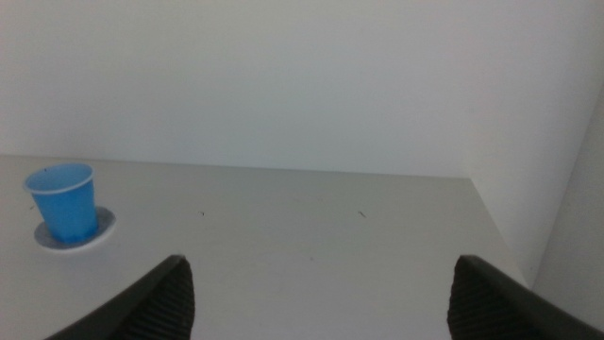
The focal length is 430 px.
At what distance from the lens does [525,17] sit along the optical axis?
1.741 ft

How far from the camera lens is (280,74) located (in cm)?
59.1

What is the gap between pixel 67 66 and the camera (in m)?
0.617

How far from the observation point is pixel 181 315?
105 millimetres

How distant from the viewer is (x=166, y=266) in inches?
4.11

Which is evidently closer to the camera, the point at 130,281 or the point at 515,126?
the point at 130,281

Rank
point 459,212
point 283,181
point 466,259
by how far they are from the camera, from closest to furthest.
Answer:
1. point 466,259
2. point 459,212
3. point 283,181

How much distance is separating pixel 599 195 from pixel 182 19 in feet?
1.955

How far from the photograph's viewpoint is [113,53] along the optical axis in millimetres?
601

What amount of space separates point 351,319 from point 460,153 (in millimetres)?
334

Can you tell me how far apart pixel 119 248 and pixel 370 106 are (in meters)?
0.369

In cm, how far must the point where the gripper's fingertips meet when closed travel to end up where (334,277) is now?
33.8

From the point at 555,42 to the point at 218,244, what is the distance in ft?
1.592

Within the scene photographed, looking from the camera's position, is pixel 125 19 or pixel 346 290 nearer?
pixel 346 290

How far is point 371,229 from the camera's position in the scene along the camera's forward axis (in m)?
0.521

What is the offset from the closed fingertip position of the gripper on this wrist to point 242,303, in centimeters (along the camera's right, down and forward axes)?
(-6.4, 9.8, 29.3)

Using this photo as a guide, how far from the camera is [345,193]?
23.33 inches

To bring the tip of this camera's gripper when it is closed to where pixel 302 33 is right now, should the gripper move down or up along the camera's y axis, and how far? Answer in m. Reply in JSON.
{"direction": "up", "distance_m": 0.210}

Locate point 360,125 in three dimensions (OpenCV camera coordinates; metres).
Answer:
(0.085, -0.063, 0.616)

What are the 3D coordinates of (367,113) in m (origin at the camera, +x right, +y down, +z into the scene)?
(0.093, -0.079, 0.607)

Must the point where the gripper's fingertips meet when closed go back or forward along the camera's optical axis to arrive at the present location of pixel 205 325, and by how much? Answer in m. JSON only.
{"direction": "forward", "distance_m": 0.269}

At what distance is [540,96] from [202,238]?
47.7 centimetres

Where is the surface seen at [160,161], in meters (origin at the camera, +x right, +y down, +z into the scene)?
(-0.221, -0.013, 0.669)

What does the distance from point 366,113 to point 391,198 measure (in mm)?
125

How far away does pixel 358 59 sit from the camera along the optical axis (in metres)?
0.573

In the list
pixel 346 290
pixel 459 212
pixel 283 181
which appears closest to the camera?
pixel 346 290

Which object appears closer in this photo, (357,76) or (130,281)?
(130,281)
